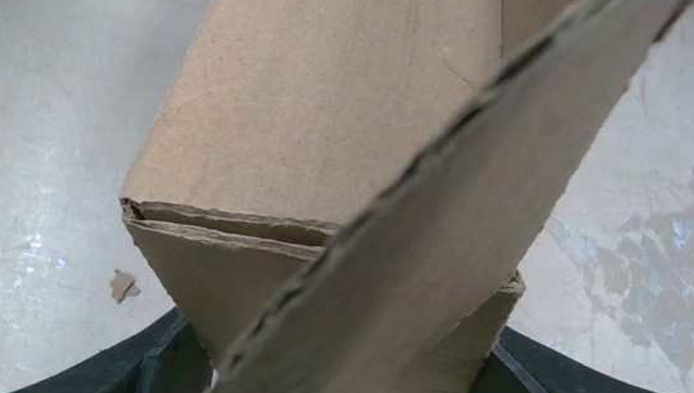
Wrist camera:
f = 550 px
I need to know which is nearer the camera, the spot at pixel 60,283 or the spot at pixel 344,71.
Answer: spot at pixel 344,71
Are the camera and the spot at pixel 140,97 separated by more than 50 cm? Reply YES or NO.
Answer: NO
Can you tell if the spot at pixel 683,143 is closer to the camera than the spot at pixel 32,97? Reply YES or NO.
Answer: NO
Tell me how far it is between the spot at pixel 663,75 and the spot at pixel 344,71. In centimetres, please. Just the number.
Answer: 41.2
